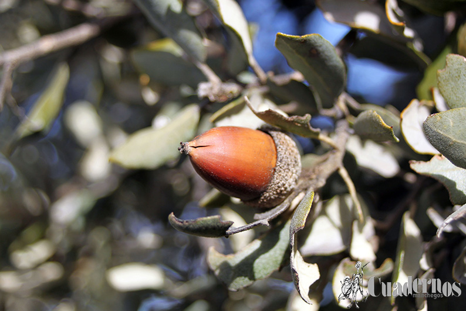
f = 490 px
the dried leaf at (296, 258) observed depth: 10.6 cm.
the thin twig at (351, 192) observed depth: 11.6 cm.
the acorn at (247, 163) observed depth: 10.8 cm.
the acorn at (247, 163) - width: 1.6 cm.
